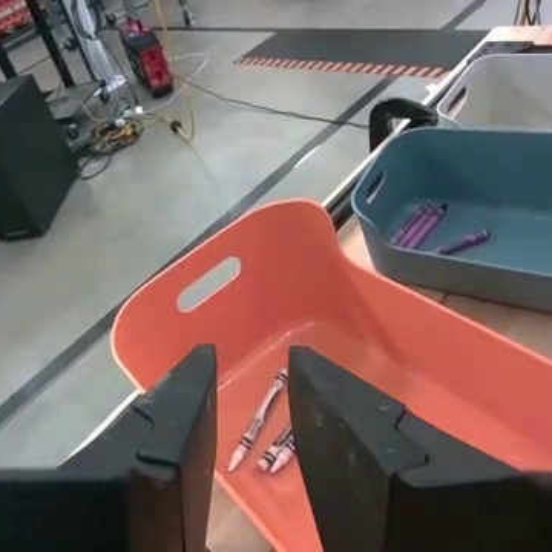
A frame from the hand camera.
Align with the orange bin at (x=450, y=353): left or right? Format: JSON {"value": "right"}
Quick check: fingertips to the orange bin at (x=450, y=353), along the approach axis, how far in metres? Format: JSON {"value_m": 0.196}
